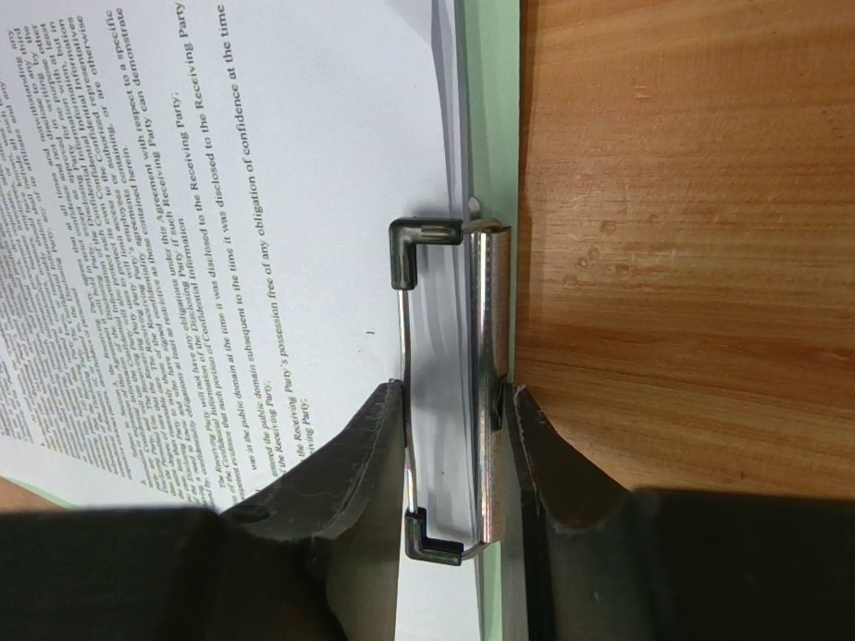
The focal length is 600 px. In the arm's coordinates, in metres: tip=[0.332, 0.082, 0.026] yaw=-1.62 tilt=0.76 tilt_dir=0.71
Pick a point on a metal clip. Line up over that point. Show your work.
Metal clip: pixel (456, 318)
Going straight down, the gripper lands at: (445, 399)
Gap right in the image ≈ 0.005 m
Gap up in the image ≈ 0.023 m
Image right, in the arm's axes = (cos(yaw), sin(yaw)) = (cos(-1.62), sin(-1.62)) = (-0.049, -0.999)
Image up, in the arm's axes = (-sin(yaw), cos(yaw)) = (0.999, -0.049)
Move = gap right × image right + gap up × image up = 0.005 × (-0.049, -0.999) + 0.023 × (0.999, -0.049) = (0.023, -0.006) m
Target = tip + move = (0.332, 0.082) + (0.023, -0.006) = (0.355, 0.076) m
Distance to move = √(0.023² + (-0.006)²) = 0.024 m
Lined up before moving (within 0.02 m)? 0.024 ≥ 0.02, so no
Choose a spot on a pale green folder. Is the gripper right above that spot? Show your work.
Pale green folder: pixel (492, 110)
Going straight down, the gripper lands at: (445, 399)
Gap right in the image ≈ 0.009 m
Gap up in the image ≈ 0.068 m
Image right, in the arm's axes = (cos(yaw), sin(yaw)) = (cos(-1.62), sin(-1.62)) = (-0.049, -0.999)
Image up, in the arm's axes = (-sin(yaw), cos(yaw)) = (0.999, -0.049)
Move = gap right × image right + gap up × image up = 0.009 × (-0.049, -0.999) + 0.068 × (0.999, -0.049) = (0.067, -0.012) m
Target = tip + move = (0.332, 0.082) + (0.067, -0.012) = (0.399, 0.070) m
Distance to move = √(0.067² + (-0.012)²) = 0.068 m
Lined up (within 0.02 m)? 0.068 ≥ 0.02, so no
